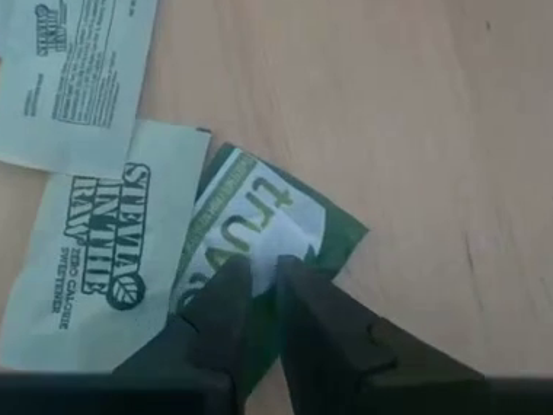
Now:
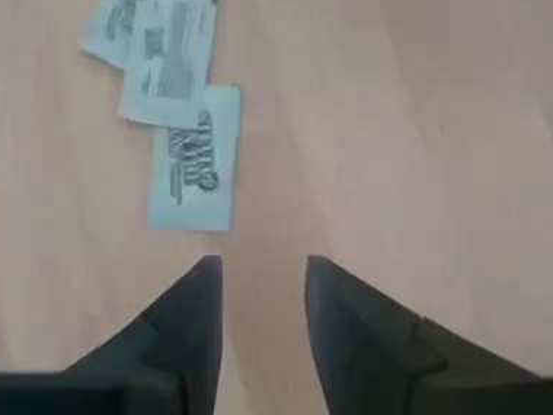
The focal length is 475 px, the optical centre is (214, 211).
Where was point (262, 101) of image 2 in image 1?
[238, 140]
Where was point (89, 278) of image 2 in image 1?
out of view
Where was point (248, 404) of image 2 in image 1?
out of view
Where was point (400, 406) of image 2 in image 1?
on the gripper
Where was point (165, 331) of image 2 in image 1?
on the gripper
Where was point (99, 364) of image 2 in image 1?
on the gripper
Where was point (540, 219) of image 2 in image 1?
out of view
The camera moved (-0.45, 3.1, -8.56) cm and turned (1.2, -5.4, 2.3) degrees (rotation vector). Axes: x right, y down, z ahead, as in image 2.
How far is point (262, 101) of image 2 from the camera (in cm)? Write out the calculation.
Same point in image 1: (238, 140)
Lens distortion: small
Corrected for the turn = (238, 140) rotated by (-1.2, 5.4, -2.3) degrees = (280, 148)
Disparity in y = 148 − 101 = 47 px
Pixels from centre = 148 − 211 = -63 px
Depth = (focal length × move down − pixels from centre × move ahead) / disparity = (475 × 3.1 − (-63) × (-8.56)) / 47 = (1472.5 − 539.28) / 47 = 933.22 / 47 = 19.9 cm
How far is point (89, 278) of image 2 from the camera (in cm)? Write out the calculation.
Same point in image 1: out of view, so can't triangulate
Estimated depth ≈ 19.7 cm
